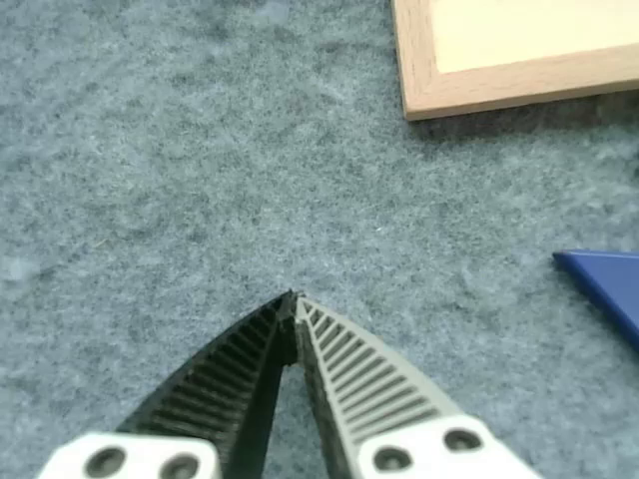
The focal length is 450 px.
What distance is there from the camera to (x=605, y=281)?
0.118 meters

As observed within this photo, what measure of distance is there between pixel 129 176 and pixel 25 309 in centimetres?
5.1

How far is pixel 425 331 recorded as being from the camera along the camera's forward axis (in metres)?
0.127

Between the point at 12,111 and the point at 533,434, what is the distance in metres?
0.181

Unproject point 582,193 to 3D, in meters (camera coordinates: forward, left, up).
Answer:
(0.127, -0.074, 0.013)

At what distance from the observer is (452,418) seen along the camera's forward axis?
0.250 ft

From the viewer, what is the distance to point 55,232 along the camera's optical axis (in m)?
0.137

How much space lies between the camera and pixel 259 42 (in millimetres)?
137

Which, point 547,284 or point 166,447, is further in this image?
point 547,284

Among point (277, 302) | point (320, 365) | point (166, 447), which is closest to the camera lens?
point (166, 447)

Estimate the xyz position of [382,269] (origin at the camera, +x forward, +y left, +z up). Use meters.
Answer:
(0.129, -0.018, -0.009)

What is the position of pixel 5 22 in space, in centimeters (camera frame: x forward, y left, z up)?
(14.3, 10.1, 7.0)

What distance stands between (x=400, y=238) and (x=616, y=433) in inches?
3.11

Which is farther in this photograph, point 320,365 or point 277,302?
point 277,302

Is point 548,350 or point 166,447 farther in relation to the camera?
point 548,350

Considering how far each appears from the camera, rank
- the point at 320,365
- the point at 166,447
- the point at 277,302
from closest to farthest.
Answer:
the point at 166,447, the point at 320,365, the point at 277,302

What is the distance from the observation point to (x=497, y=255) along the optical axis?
12.8 cm

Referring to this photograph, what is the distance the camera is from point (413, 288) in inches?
5.05

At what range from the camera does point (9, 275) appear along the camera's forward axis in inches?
5.40

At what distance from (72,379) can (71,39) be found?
0.104 meters

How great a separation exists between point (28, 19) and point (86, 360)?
0.109m

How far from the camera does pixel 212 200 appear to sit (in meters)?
0.134
